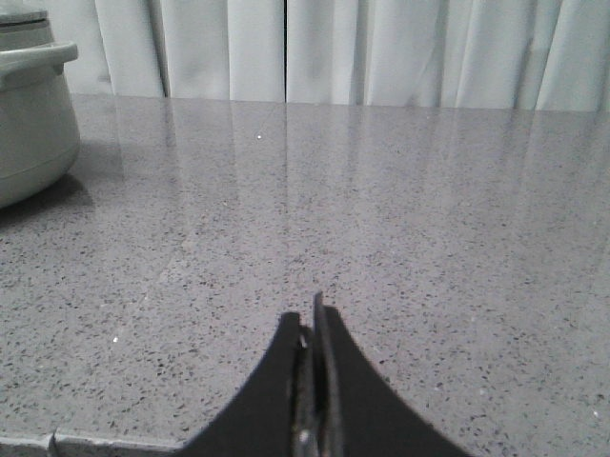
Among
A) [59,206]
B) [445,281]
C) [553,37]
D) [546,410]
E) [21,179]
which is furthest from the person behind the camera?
[553,37]

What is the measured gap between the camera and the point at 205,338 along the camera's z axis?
0.802ft

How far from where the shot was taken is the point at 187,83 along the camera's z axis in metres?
0.763

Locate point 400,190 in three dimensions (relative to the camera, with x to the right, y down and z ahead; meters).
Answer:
(0.090, -0.024, 0.427)

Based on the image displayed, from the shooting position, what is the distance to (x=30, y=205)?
39.0 centimetres

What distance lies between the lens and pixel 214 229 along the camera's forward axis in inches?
13.92

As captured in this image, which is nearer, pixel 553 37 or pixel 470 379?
pixel 470 379

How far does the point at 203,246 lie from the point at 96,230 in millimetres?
85

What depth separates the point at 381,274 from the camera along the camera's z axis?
0.986ft

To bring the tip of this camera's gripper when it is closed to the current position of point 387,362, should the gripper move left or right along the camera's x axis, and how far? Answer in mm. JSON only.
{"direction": "right", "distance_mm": 39}

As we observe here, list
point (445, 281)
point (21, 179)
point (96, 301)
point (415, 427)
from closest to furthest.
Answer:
point (415, 427)
point (96, 301)
point (445, 281)
point (21, 179)

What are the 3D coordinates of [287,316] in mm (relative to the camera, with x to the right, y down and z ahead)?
(-3, 23, 109)

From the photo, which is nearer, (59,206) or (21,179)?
(21,179)

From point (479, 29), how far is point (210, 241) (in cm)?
55.3

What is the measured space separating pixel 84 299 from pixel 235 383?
0.115m

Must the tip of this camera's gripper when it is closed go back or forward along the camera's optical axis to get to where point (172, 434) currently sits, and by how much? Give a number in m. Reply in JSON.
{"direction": "forward", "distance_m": 0.076}

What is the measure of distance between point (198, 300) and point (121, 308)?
0.139 feet

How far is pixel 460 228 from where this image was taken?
360mm

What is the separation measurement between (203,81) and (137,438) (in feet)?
2.155

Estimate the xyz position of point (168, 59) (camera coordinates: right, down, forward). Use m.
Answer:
(-0.211, -0.249, 0.744)

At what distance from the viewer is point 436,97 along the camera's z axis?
2.414 feet

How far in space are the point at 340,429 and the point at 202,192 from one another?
36.6 centimetres

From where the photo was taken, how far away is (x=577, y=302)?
27.6 cm

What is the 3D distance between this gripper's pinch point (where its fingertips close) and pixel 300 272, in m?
0.185

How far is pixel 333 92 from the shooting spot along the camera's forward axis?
2.470 feet

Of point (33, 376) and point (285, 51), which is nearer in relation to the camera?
point (33, 376)

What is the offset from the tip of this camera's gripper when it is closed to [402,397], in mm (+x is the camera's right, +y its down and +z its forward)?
(42, 48, 94)
